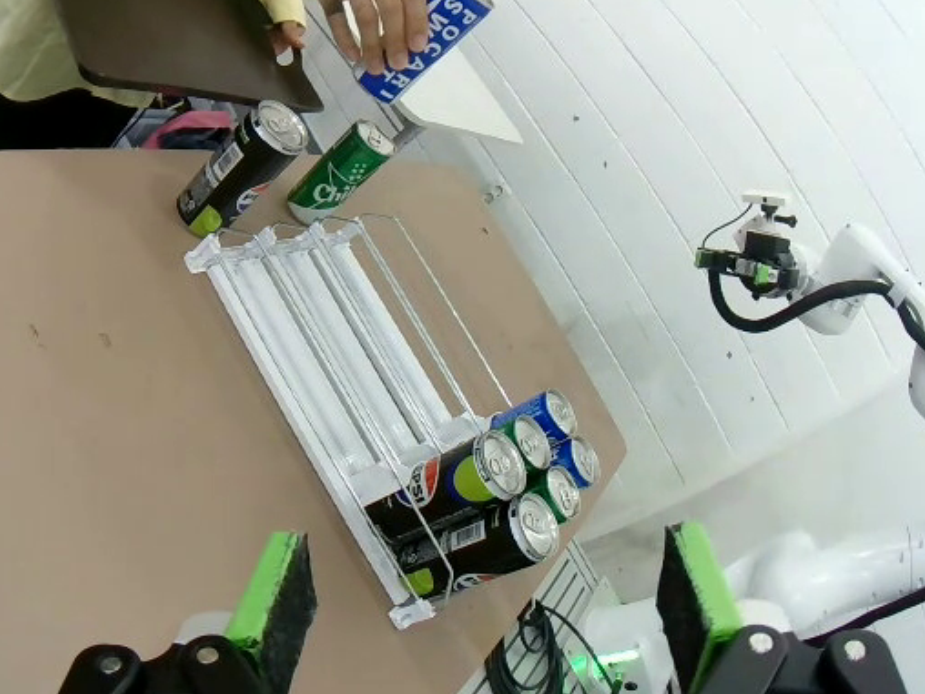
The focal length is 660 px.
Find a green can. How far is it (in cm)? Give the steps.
Pixel: (363, 148)
Edges: (322, 156), (354, 188)
Span in pixels = √((354 − 322)² + (188 − 156)²) = 45 px
Physical span ≈ 4.8 cm
Depth = focal length × physical span / span in pixels = 660 × 4.8 / 45 = 70.4 cm
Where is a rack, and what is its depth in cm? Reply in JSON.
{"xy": [359, 376], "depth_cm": 65.4}
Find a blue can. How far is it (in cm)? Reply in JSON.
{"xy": [554, 412], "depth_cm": 61.5}
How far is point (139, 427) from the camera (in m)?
0.457
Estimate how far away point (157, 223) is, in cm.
56.5
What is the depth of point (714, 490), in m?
1.860
